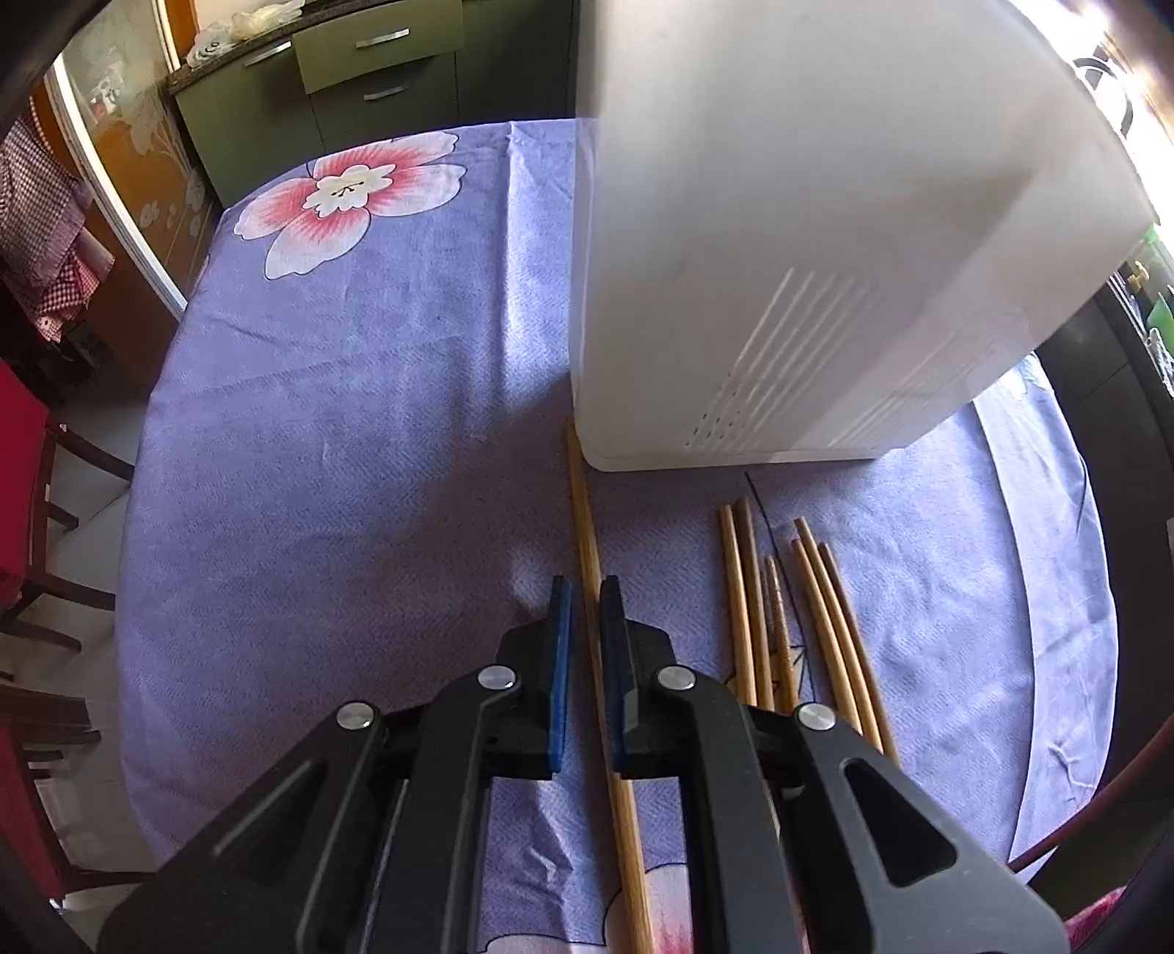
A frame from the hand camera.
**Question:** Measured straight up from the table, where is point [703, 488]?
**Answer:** 0.0 inches

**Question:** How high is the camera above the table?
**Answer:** 5.4 inches

